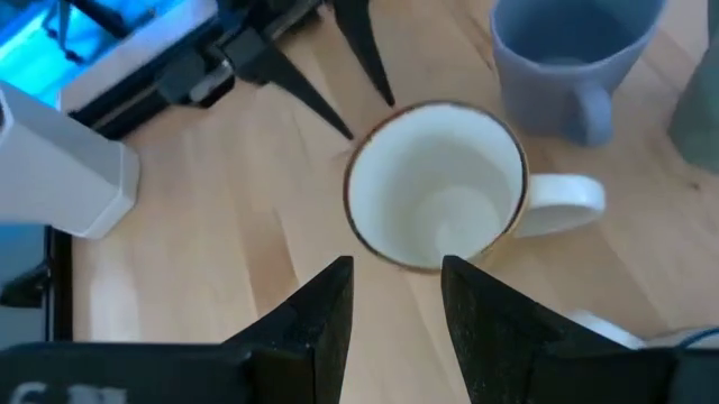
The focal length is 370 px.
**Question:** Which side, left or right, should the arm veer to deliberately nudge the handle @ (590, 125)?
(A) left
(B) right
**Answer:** (B) right

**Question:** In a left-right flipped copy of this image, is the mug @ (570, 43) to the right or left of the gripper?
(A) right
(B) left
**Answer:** (B) left

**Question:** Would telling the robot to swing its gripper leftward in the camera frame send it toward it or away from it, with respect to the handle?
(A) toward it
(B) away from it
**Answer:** (B) away from it

